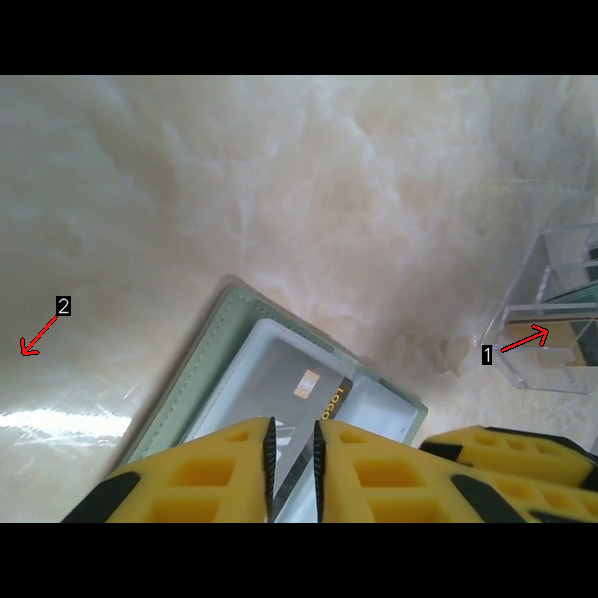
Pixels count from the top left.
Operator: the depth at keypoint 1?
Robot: about 23.9 cm
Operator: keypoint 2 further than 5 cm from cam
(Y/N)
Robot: Y
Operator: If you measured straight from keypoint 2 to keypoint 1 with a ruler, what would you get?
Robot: about 27.8 cm
